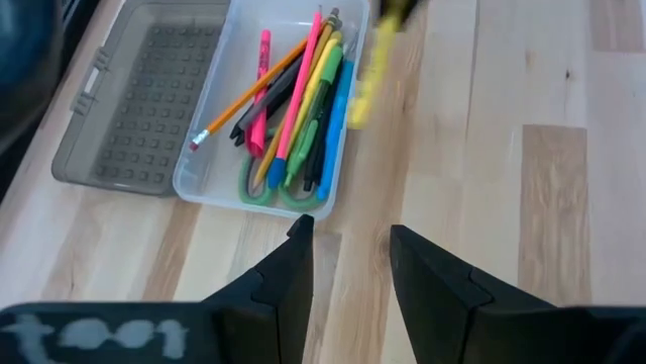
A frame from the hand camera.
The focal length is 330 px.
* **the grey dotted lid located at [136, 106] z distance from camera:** 34 cm.
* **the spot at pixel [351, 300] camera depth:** 25 cm.
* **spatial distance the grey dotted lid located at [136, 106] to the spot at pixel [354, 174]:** 24 cm.
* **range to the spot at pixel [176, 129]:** 32 cm.
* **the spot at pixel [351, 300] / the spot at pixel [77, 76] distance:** 40 cm.
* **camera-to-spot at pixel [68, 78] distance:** 38 cm.
